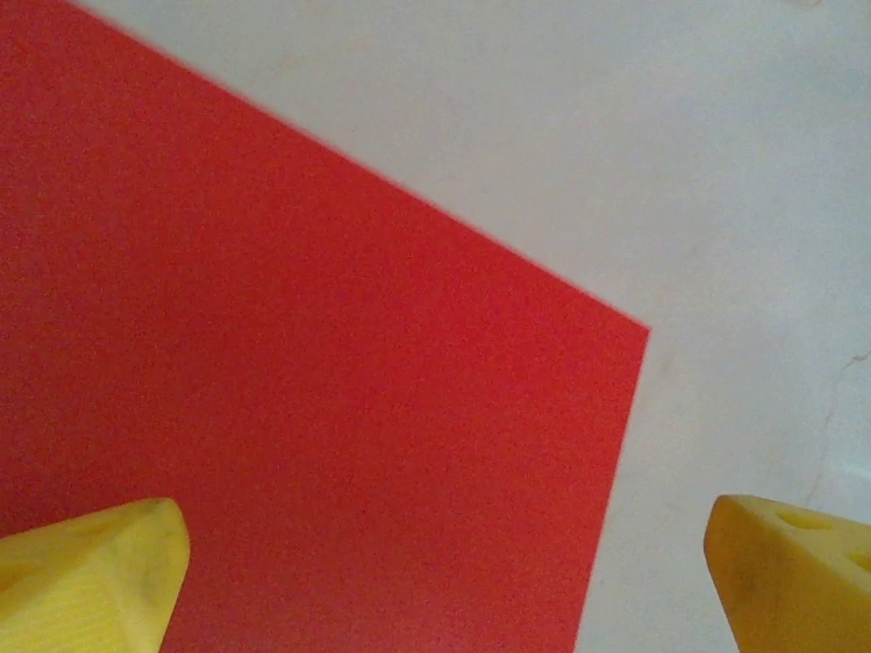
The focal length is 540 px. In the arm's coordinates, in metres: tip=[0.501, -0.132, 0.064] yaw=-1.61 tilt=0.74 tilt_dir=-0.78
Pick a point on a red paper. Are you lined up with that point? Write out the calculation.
Red paper: at (376, 408)
Spot straight below the gripper: (354, 481)
Gap right in the picture: about 0.005 m
Gap up in the picture: about 0.017 m
Picture right, in the arm's axes = (cos(yaw), sin(yaw)) = (cos(-1.61), sin(-1.61)) = (-0.039, -0.999)
Picture up, in the arm's axes = (-sin(yaw), cos(yaw)) = (0.999, -0.039)
Move = gap right * picture right + gap up * picture up = 0.005 * (-0.039, -0.999) + 0.017 * (0.999, -0.039) = (0.017, -0.006) m
New position = tip + move = (0.501, -0.132) + (0.017, -0.006) = (0.518, -0.138) m
Length of the move = sqrt(0.017^2 + (-0.006)^2) = 0.018 m
Lined up (within 0.02 m)? 0.018 < 0.02, so yes
